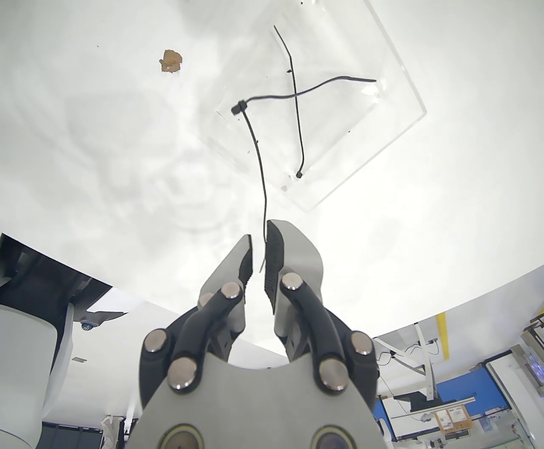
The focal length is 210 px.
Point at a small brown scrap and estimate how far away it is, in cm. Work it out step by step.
Position in the image: (172, 62)
Endpoints: (159, 59), (182, 62)
Size in the image = sqrt((182 - 159)**2 + (62 - 59)**2) = 23 px
Actual size ~ 1.3 cm
Depth = focal length * actual size / size in the image = 210 * 1.3 / 23 = 11.9 cm
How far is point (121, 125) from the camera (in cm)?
14.0
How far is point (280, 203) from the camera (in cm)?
19.6
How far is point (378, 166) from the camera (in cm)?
18.0
